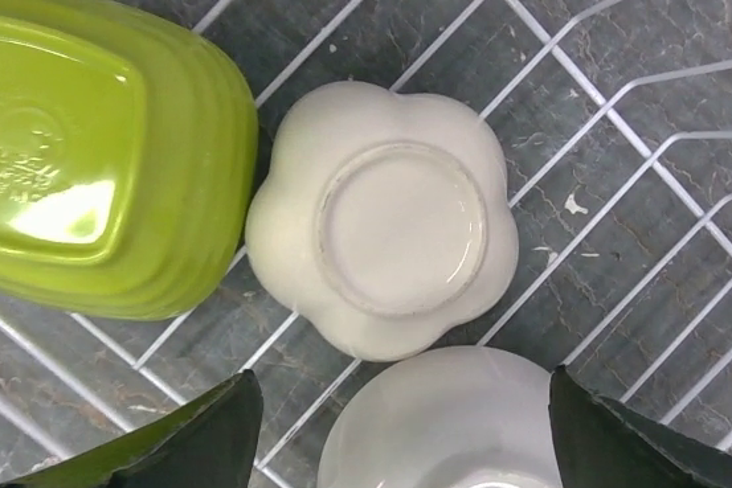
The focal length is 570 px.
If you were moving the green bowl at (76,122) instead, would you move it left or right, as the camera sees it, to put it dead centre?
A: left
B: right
B
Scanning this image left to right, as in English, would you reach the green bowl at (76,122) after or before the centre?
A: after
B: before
B
